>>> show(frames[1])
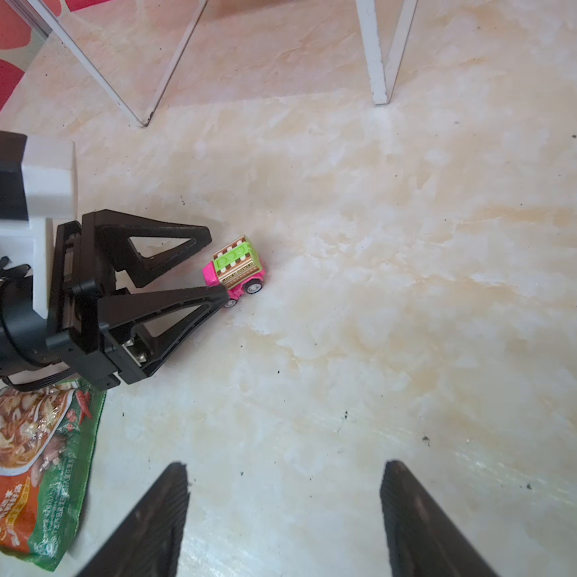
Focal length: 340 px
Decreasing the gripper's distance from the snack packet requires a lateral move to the left.
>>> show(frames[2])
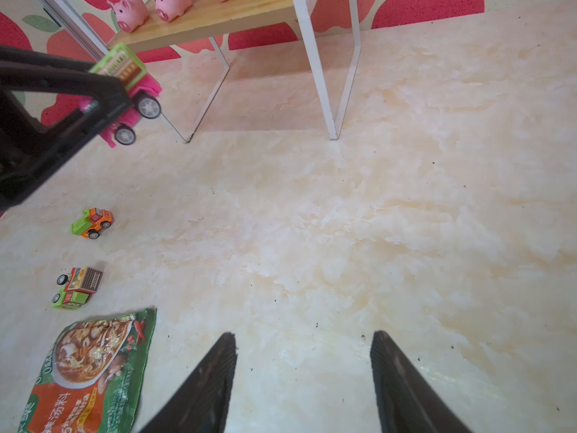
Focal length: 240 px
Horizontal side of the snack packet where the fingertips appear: right
